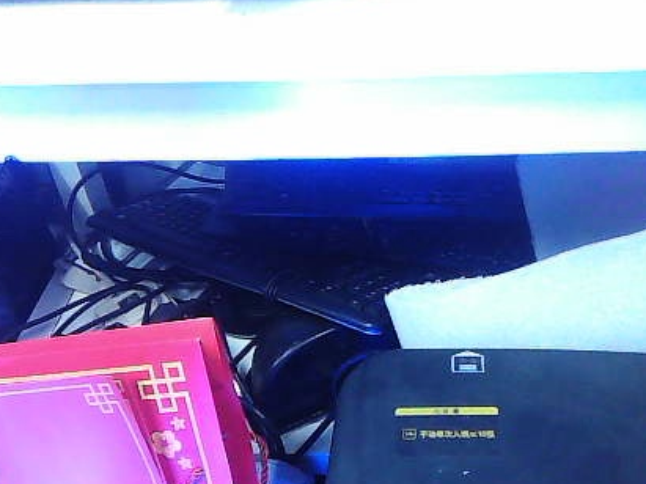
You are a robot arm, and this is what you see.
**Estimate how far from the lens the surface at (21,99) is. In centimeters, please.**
44.6 cm

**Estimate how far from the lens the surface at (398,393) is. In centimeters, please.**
48.5 cm

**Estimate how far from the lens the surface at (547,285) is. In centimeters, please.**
51.0 cm

